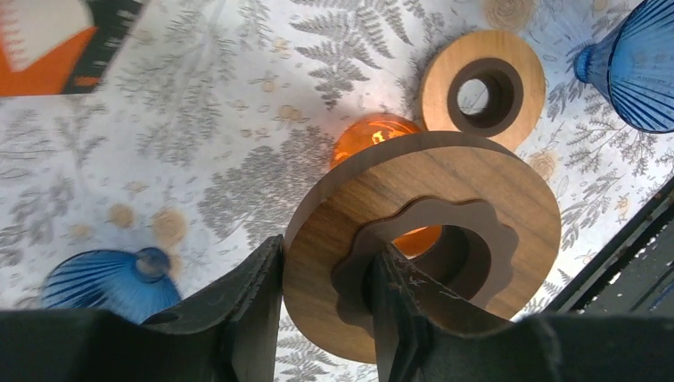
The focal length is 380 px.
Which has the lower depth value, point (63, 346) or point (194, 68)?

point (63, 346)

Need depth of point (183, 104) from the camera. No need to be exact. Spell it out.

thirty centimetres

Estimate the camera's range to point (295, 289). No need to be exact. Spell it out.

thirteen centimetres

Identify whichever of point (37, 296) and point (20, 51) lies farther from the camera.

point (37, 296)

